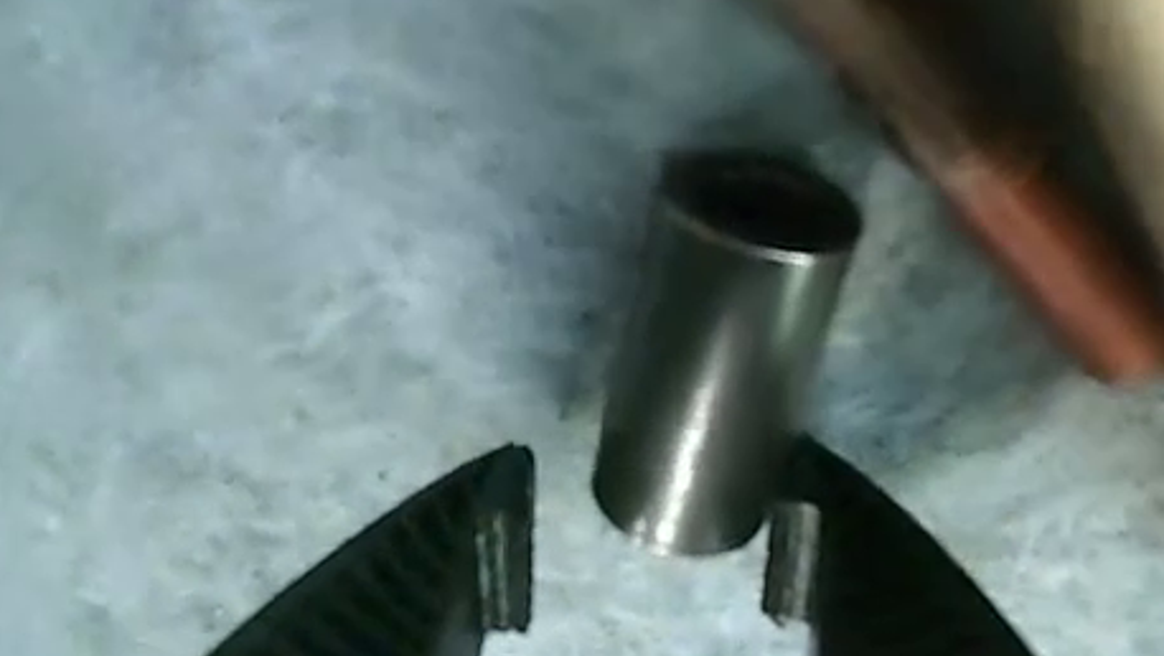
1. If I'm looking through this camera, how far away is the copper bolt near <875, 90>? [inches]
3.5 inches
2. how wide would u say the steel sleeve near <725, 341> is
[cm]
1.6 centimeters
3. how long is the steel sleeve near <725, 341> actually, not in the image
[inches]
1.5 inches
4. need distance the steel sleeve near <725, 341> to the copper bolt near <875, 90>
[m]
0.023 meters
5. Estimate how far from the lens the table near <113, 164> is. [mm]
110 millimeters
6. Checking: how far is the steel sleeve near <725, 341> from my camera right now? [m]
0.093 meters
